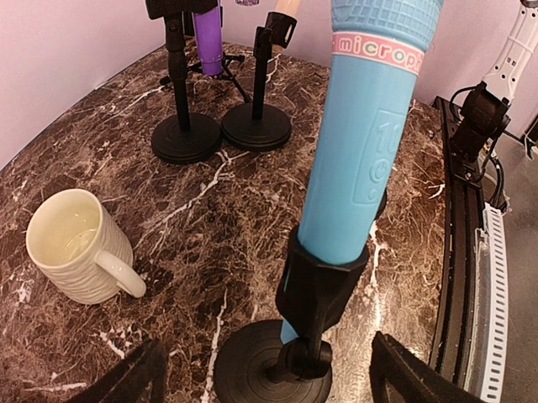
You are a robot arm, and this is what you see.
<question>Tell me if the fingertips are on the left or right side of the sky-blue plastic toy microphone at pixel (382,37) as seen in the image.
A. left
B. right</question>
<answer>A</answer>
<question>Is the black stand at pixel (256,126) further than 0.012 m from the axis the gripper points along?
A. No
B. Yes</question>
<answer>B</answer>
<question>Determine whether the mug lies to the left or right of the gripper fingers in image coordinates.
A. right
B. left</question>
<answer>B</answer>
<question>To reach the mug, which vertical direction in the picture must the black stand at pixel (256,126) travel?
A. down
B. up</question>
<answer>A</answer>
<question>With respect to the camera, is the black stand at pixel (256,126) moved farther or closer when it's brought to the sky-blue plastic toy microphone?
A. farther
B. closer</question>
<answer>B</answer>
